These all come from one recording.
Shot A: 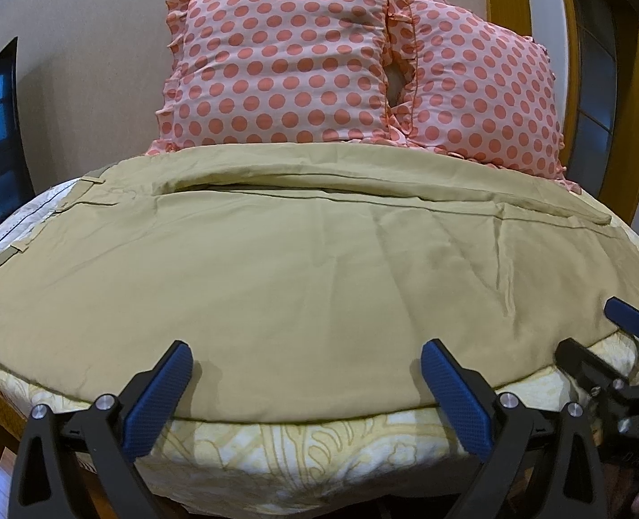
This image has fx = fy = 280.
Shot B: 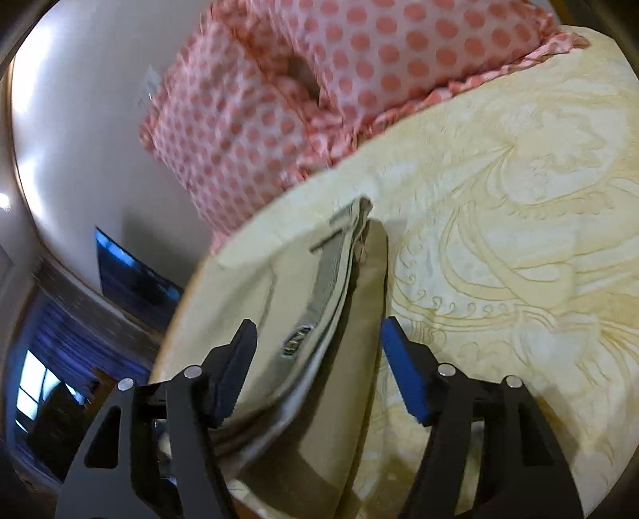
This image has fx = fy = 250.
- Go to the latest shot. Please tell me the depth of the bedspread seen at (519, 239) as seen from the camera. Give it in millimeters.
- about 99 mm
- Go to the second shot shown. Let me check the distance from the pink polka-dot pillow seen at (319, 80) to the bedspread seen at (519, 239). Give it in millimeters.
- about 413 mm
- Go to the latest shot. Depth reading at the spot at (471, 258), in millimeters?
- about 119 mm
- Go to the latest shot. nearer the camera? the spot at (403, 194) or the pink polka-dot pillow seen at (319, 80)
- the spot at (403, 194)
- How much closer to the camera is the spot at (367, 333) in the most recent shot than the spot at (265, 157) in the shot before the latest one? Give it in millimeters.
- 187 mm
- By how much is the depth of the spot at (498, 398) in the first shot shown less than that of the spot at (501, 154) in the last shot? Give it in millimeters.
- 69 mm
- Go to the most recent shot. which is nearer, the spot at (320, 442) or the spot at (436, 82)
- the spot at (320, 442)
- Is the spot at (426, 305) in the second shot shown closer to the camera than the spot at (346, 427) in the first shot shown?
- no
